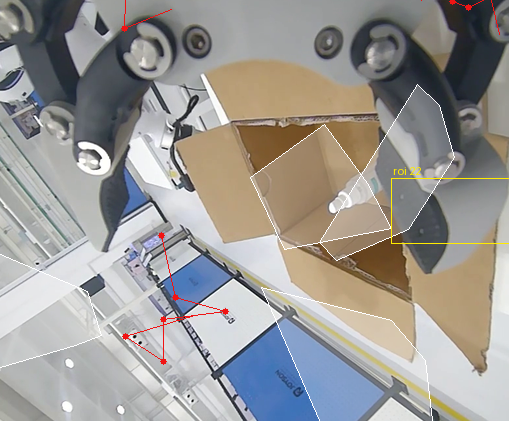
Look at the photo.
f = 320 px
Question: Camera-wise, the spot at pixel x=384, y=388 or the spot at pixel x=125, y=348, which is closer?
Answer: spot at pixel x=384, y=388

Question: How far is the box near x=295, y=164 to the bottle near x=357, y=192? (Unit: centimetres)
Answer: 18.1

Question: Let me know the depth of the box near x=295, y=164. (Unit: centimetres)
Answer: 59.9

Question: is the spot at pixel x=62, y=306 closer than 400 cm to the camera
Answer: no

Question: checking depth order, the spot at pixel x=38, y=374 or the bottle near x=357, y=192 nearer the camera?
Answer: bottle near x=357, y=192

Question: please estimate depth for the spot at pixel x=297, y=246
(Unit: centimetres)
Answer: 57.2

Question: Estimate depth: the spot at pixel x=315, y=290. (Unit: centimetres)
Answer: 58.1

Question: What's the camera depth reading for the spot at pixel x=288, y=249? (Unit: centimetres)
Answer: 60.5

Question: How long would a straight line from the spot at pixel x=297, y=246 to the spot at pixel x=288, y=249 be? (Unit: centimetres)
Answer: 3.7

